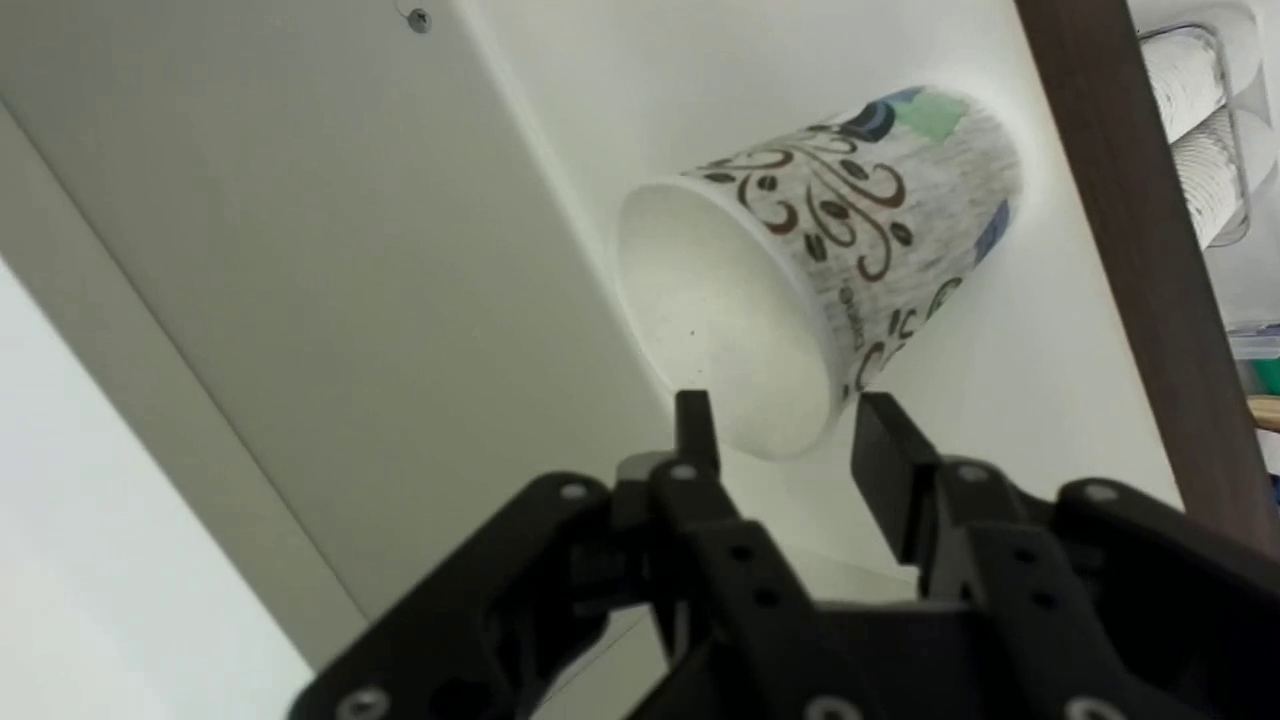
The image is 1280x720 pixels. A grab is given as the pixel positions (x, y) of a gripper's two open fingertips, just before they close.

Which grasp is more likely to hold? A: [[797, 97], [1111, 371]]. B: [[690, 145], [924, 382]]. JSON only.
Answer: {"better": "B", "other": "slips"}

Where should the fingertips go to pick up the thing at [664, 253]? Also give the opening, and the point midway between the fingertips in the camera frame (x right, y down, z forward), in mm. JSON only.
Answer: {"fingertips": [[680, 168], [907, 398]], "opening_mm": 90, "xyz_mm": [40, -23, 202]}

